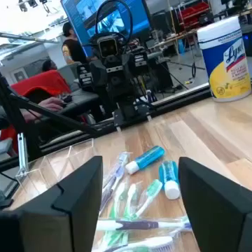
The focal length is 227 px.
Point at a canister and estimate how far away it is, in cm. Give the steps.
Pixel: (227, 59)
Endpoints: (216, 21), (236, 99)
Size in the image = √((236 - 216)² + (99 - 21)²) = 81 px
Actual size ≈ 21.7 cm
Distance from the camera = focal length × actual size / size in the image = 227 × 21.7 / 81 = 60.8 cm
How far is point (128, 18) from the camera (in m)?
1.131
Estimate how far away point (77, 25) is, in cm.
150.5
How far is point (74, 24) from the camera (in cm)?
153.8
